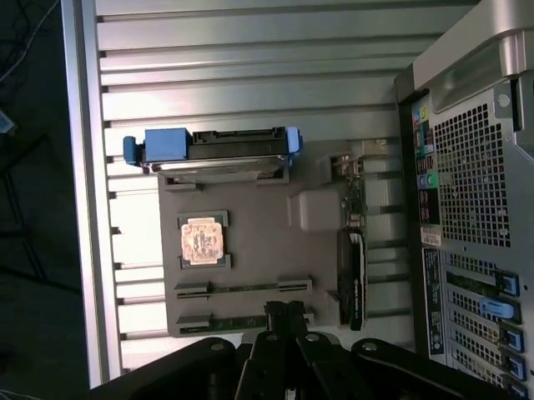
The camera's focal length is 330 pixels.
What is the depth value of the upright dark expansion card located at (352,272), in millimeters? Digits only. 294
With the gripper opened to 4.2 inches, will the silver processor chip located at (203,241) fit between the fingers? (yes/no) Yes.
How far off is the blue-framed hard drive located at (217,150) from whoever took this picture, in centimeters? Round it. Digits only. 21
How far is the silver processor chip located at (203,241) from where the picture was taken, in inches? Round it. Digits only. 14
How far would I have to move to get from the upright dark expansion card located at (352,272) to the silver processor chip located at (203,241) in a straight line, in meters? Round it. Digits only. 0.15
